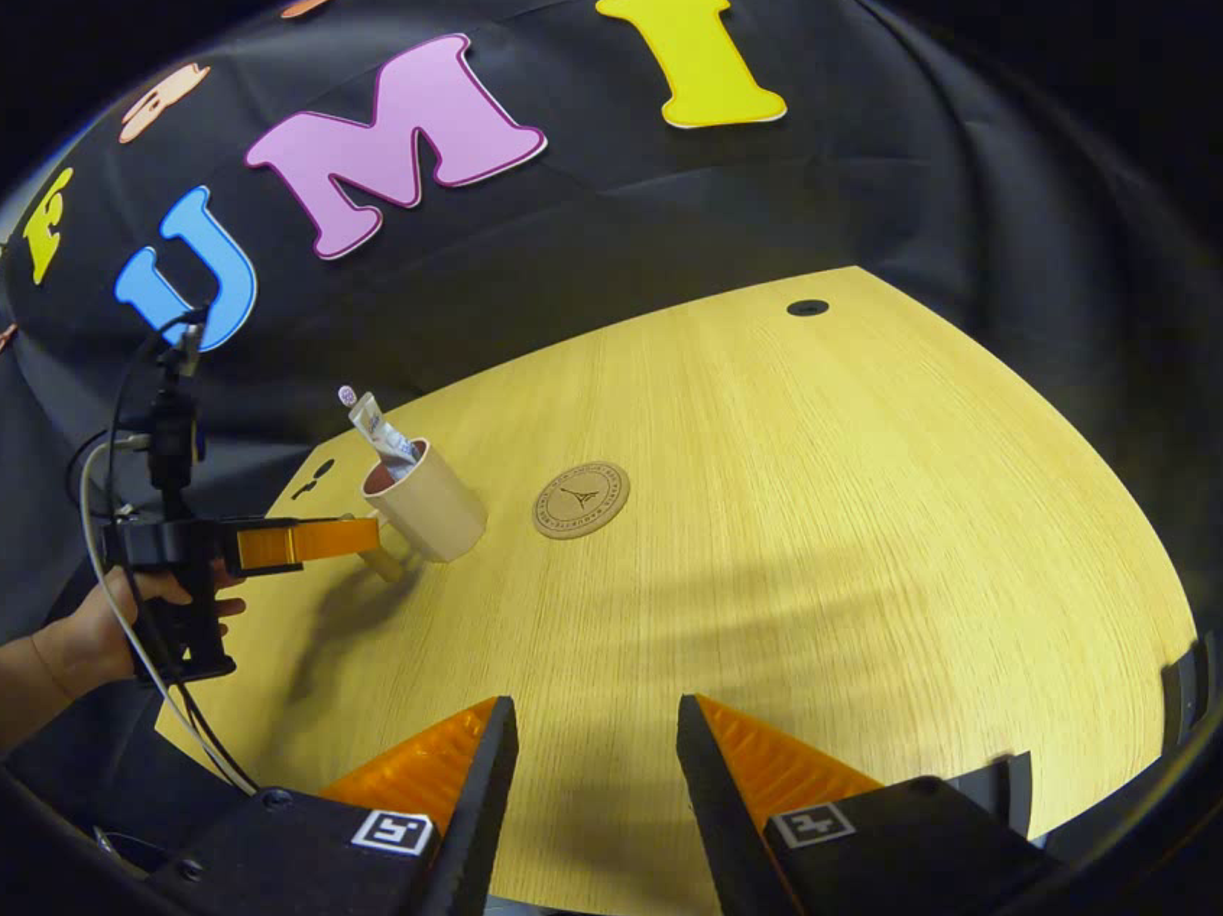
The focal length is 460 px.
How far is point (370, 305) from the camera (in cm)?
59.0
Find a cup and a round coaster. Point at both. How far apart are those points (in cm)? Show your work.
Cup: at (427, 502), depth ≈ 38.1 cm
Round coaster: at (580, 499), depth ≈ 39.3 cm
Gap across the image ≈ 13.1 cm
Depth gap = 39.3 - 38.1 = 1.2 cm
Total distance = √(gap across the image² + depth gap²) = √(13.1² + 1.2²) = 13.2 cm
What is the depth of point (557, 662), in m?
0.279
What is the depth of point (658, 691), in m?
0.235
